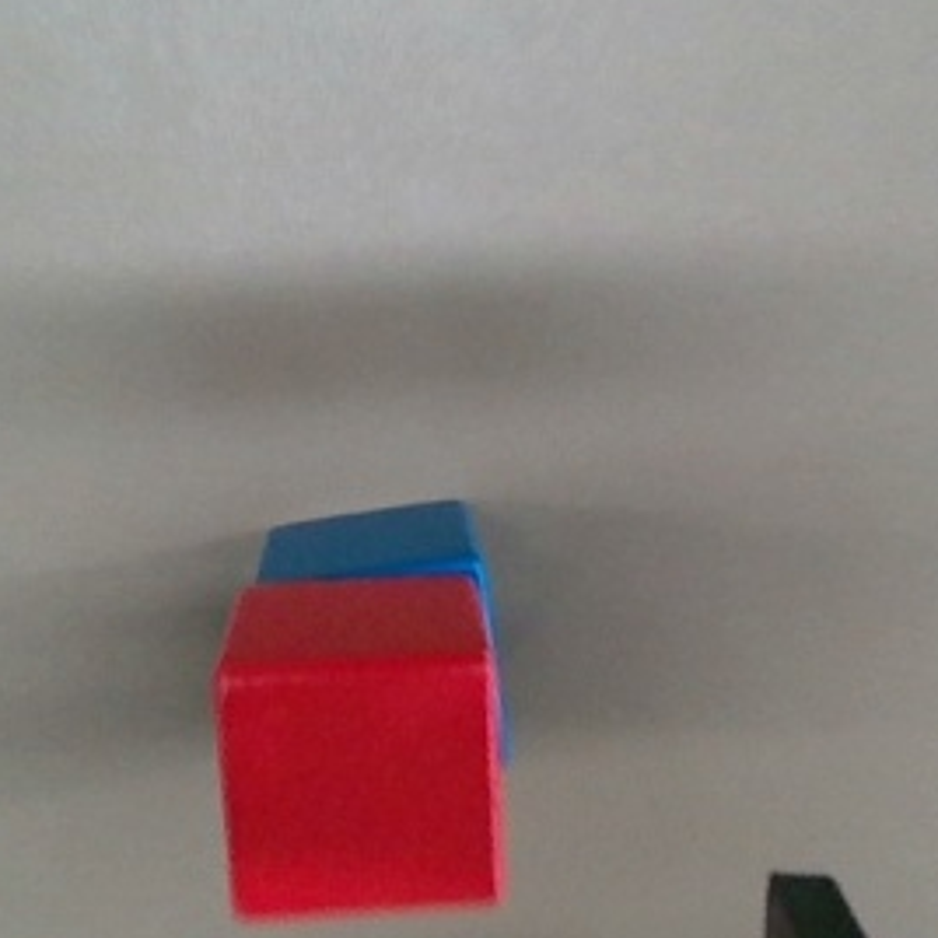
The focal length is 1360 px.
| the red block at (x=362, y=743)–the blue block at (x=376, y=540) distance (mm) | 75 |
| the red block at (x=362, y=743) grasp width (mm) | 48 |
